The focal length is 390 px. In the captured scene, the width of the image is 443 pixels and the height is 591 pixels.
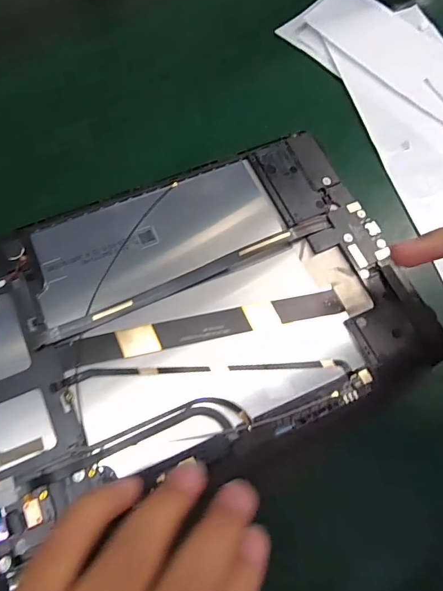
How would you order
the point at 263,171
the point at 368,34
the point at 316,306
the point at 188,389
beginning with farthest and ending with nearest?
the point at 368,34 > the point at 263,171 > the point at 316,306 > the point at 188,389

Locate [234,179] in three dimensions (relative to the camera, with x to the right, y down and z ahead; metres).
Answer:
(0.006, -0.066, 0.230)

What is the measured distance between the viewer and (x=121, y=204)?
0.215m

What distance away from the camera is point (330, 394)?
0.193 meters

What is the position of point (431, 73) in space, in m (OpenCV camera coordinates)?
(0.169, -0.181, 0.351)

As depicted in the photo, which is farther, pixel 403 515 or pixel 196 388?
pixel 403 515

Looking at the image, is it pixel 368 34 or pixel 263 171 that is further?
pixel 368 34

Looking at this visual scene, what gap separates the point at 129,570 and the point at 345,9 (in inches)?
16.76

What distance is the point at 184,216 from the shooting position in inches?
8.62

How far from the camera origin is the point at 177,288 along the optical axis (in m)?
0.203

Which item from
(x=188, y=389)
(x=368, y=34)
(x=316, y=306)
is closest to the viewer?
(x=188, y=389)

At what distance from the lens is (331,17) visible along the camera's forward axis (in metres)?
0.351

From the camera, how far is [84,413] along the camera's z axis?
0.173 meters

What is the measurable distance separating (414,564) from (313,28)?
392 millimetres

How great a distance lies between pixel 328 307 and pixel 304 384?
0.143 feet

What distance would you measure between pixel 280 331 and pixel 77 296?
10.4 cm

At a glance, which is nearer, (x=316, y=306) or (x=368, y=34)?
(x=316, y=306)

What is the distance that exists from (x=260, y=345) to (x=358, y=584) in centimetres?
15.0

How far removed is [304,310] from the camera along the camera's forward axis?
20.9cm

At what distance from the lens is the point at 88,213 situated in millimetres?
211

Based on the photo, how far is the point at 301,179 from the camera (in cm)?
23.2

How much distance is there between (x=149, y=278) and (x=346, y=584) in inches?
7.99

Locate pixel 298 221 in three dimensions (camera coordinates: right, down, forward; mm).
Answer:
(41, -40, 223)
